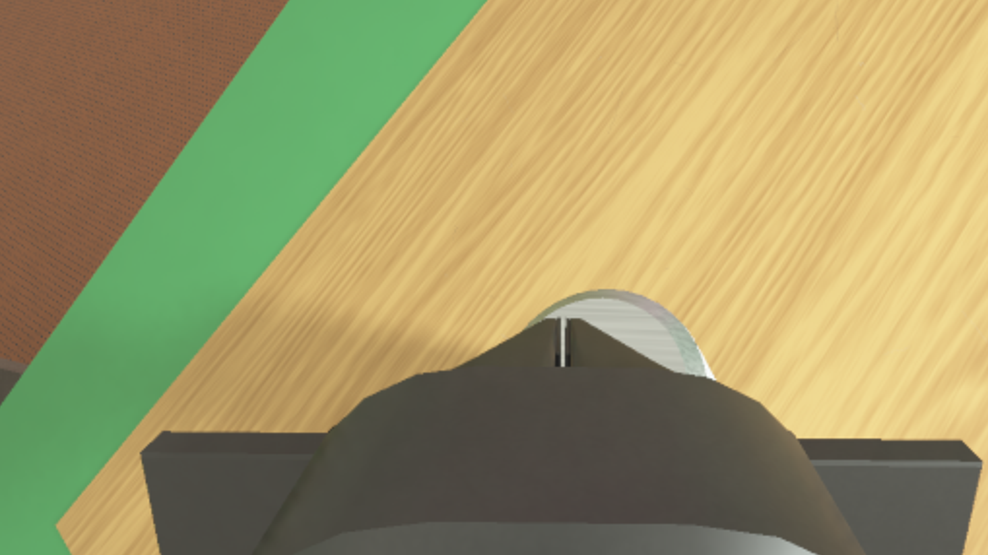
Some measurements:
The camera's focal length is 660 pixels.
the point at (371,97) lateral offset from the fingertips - Left by 12.5 cm.
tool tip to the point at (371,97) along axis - 30.8 cm.
